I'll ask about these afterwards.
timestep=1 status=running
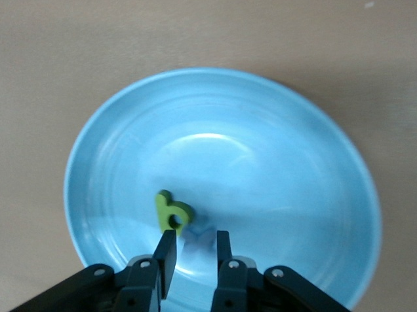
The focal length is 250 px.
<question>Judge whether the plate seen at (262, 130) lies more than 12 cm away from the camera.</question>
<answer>yes</answer>
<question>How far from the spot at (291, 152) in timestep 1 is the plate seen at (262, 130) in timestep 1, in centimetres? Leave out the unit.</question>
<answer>2.3</answer>
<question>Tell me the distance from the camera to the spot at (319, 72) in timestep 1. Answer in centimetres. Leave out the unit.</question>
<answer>14.6</answer>
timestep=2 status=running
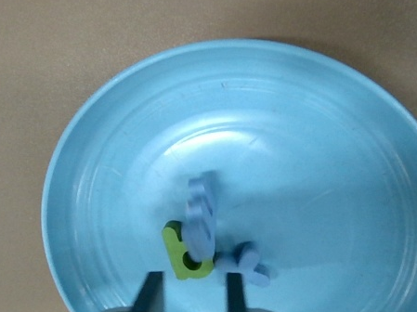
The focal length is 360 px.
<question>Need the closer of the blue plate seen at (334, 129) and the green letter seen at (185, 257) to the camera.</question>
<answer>blue plate</answer>
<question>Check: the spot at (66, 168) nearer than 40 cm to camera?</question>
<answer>yes</answer>
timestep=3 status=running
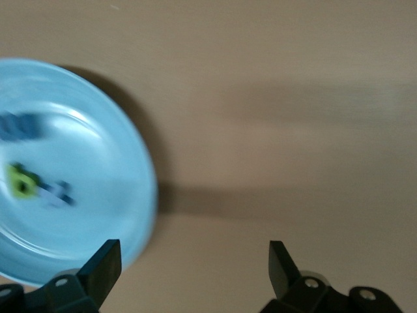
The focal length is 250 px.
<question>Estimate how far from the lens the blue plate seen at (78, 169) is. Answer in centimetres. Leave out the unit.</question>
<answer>22.7</answer>
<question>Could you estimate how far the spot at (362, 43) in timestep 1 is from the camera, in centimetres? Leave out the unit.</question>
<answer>13.7</answer>
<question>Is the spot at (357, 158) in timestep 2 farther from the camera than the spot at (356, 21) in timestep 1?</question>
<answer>yes</answer>
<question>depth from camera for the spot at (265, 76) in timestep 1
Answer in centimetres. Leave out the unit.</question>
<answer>15.3</answer>
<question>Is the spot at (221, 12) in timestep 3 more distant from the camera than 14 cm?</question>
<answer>yes</answer>
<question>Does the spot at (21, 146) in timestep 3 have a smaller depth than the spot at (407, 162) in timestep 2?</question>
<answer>no</answer>
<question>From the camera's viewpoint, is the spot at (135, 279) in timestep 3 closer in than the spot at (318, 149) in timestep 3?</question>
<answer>no</answer>
